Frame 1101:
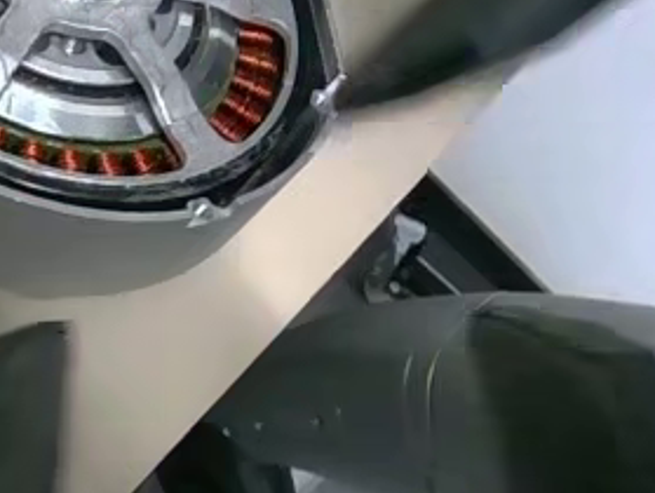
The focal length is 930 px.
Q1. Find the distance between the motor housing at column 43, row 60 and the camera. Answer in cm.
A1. About 12.3 cm

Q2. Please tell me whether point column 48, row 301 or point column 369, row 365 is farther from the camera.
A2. Point column 369, row 365

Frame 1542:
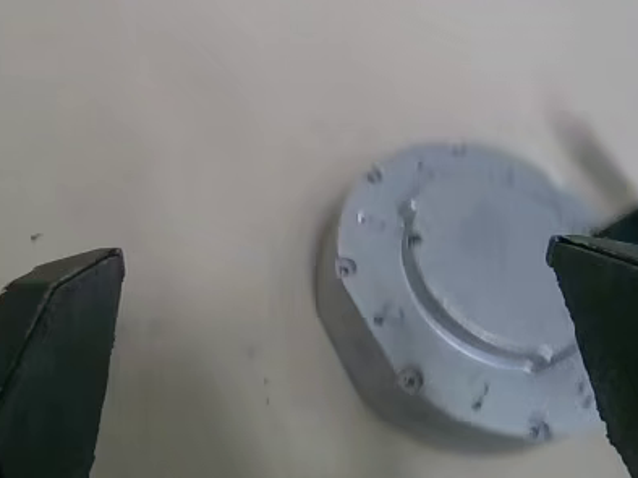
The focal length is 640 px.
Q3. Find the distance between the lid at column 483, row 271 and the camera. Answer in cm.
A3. About 18.5 cm

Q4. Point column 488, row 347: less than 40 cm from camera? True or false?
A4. True

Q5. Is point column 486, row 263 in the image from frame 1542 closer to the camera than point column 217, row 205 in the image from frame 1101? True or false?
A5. False

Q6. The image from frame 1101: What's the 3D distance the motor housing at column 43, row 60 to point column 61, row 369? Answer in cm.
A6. About 4.2 cm

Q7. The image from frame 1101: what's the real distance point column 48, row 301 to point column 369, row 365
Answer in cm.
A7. About 28.0 cm

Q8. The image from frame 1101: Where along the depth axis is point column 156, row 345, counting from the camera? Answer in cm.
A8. About 15.2 cm

